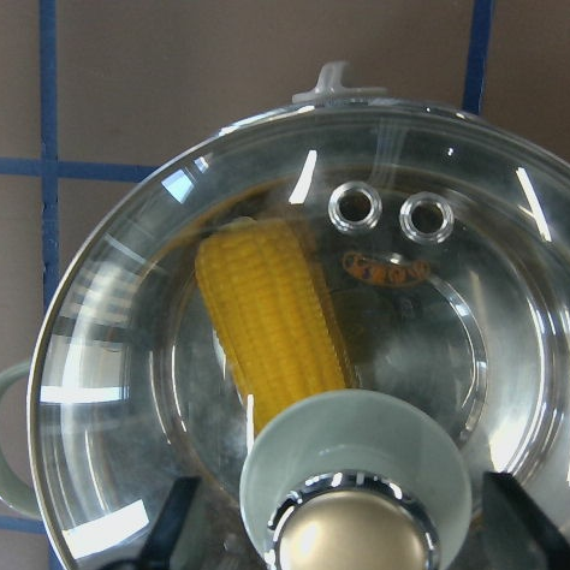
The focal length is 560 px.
Should the end effector go left or right so it's aligned with the pot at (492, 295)?
right

The pot: still ahead of the fingertips after they advance 5 cm in the direction they face?
Yes

